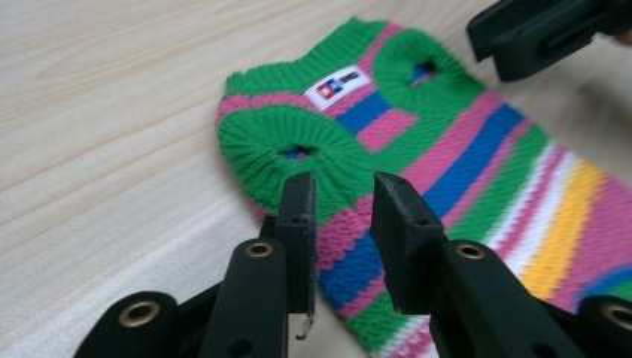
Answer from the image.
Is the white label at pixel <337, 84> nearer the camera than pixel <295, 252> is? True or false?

false

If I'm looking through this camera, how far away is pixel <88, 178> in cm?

12.9 cm

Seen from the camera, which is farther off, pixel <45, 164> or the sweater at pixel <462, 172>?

the sweater at pixel <462, 172>

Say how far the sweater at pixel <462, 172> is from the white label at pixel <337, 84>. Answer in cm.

7.8 cm

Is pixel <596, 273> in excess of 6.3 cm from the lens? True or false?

true

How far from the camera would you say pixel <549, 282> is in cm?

13.8 cm

